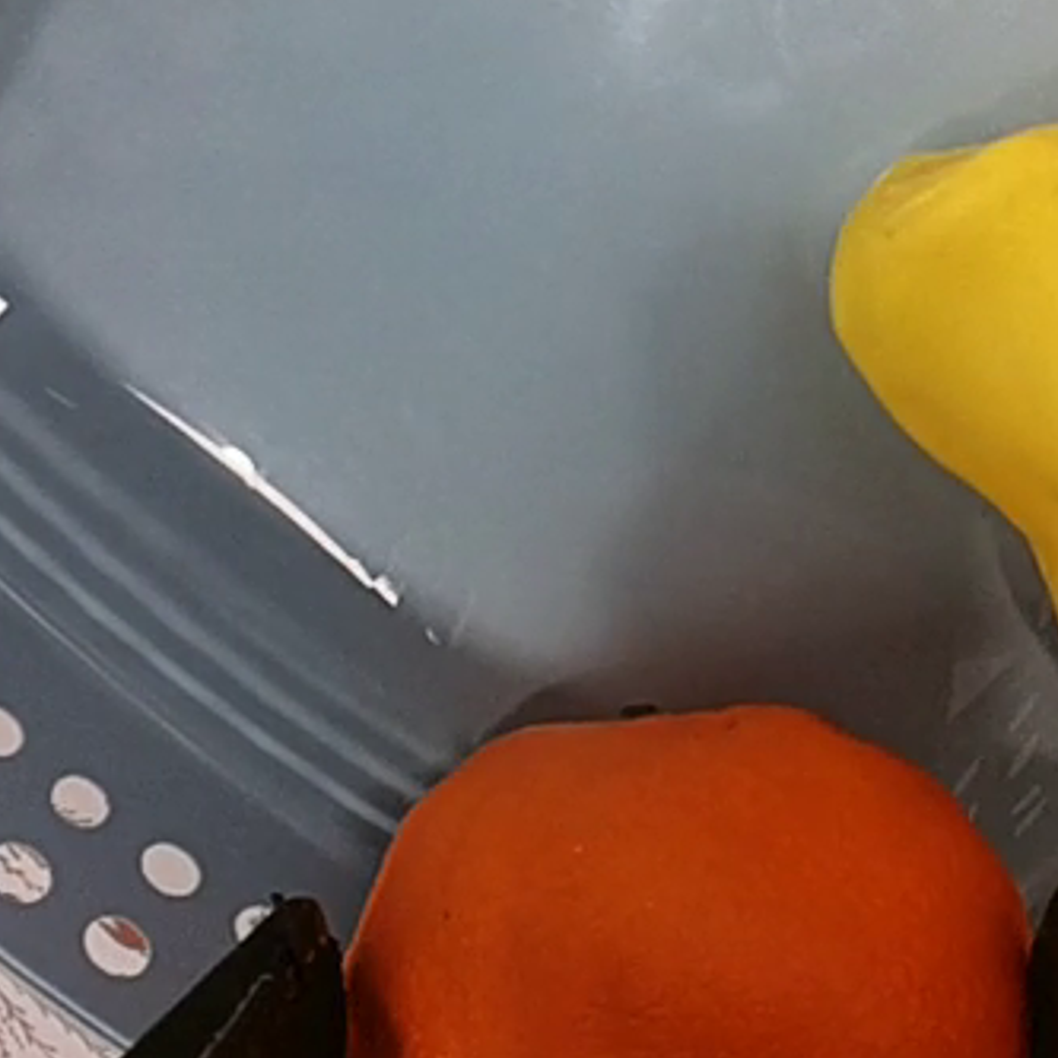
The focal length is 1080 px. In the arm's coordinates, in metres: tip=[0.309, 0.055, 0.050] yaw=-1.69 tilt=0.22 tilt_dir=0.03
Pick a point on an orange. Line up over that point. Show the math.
Orange: at (716, 935)
Where the gripper would land: (682, 950)
Error right in the image ≈ 0.003 m
Error up in the image ≈ 0.010 m
Image right, in the arm's axes = (cos(yaw), sin(yaw)) = (cos(-1.69), sin(-1.69)) = (-0.119, -0.993)
Image up, in the arm's axes = (-sin(yaw), cos(yaw)) = (0.993, -0.119)
Move = error right * image right + error up * image up = 0.003 * (-0.119, -0.993) + 0.010 * (0.993, -0.119) = (0.010, -0.004) m
New position = tip + move = (0.309, 0.055) + (0.010, -0.004) = (0.319, 0.051) m
Distance to move = sqrt(0.010^2 + (-0.004)^2) = 0.011 m
Lined up before the move (within 0.02 m)? 0.011 < 0.02, so yes
